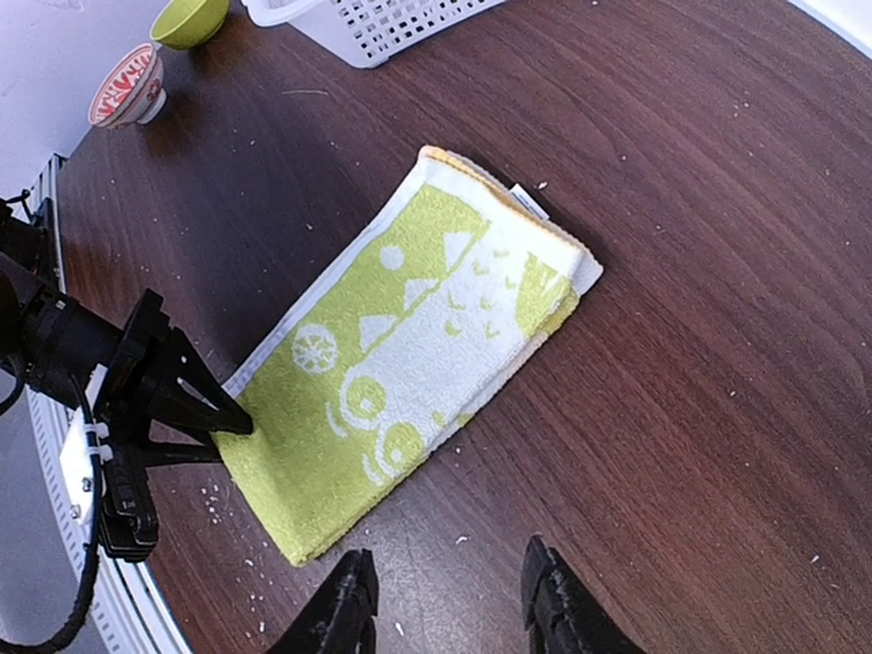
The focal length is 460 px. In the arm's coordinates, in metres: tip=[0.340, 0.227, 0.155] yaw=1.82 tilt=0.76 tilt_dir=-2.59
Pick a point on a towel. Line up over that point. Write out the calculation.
Towel: at (458, 279)
Going straight down, the gripper lands at: (526, 508)
Offset right in the picture: about -0.028 m
Offset up in the picture: about 0.122 m
Picture right, in the arm's axes = (cos(yaw), sin(yaw)) = (cos(1.82), sin(1.82)) = (-0.247, 0.969)
Picture up, in the arm's axes = (-sin(yaw), cos(yaw)) = (-0.969, -0.247)
Move = offset right * picture right + offset up * picture up = -0.028 * (-0.247, 0.969) + 0.122 * (-0.969, -0.247) = (-0.111, -0.057) m
Target = tip + move = (0.340, 0.227) + (-0.111, -0.057) = (0.229, 0.170) m
Distance to move = sqrt((-0.111)^2 + (-0.057)^2) = 0.125 m
Lined up before the move (within 0.02 m)? 0.125 >= 0.02, so no
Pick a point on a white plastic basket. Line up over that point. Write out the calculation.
White plastic basket: at (364, 33)
Going straight down, the gripper lands at: (526, 508)
Offset right in the picture: about -0.079 m
Offset up in the picture: about 0.307 m
Picture right, in the arm's axes = (cos(yaw), sin(yaw)) = (cos(1.82), sin(1.82)) = (-0.247, 0.969)
Picture up, in the arm's axes = (-sin(yaw), cos(yaw)) = (-0.969, -0.247)
Move = offset right * picture right + offset up * picture up = -0.079 * (-0.247, 0.969) + 0.307 * (-0.969, -0.247) = (-0.278, -0.152) m
Target = tip + move = (0.340, 0.227) + (-0.278, -0.152) = (0.062, 0.075) m
Distance to move = sqrt((-0.278)^2 + (-0.152)^2) = 0.317 m
Lined up before the move (within 0.02 m)? 0.317 >= 0.02, so no
